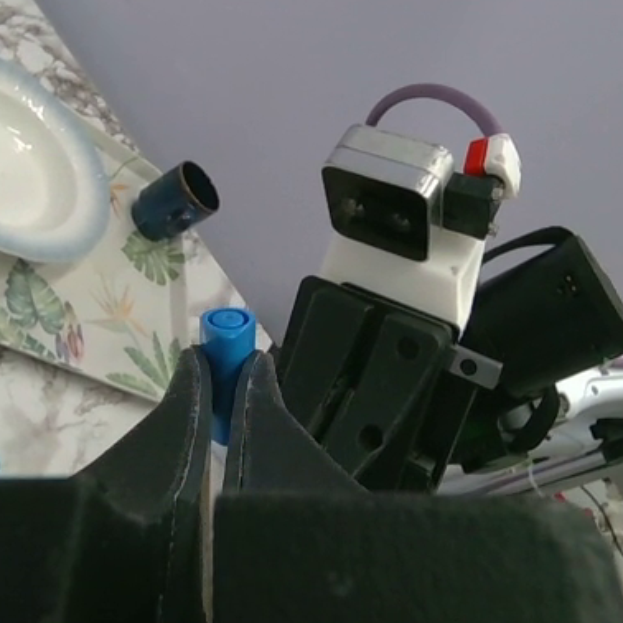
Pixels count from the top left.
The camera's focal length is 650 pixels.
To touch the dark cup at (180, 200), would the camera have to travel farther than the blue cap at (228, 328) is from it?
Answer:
yes
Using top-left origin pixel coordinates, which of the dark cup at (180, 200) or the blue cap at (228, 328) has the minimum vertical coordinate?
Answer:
the dark cup
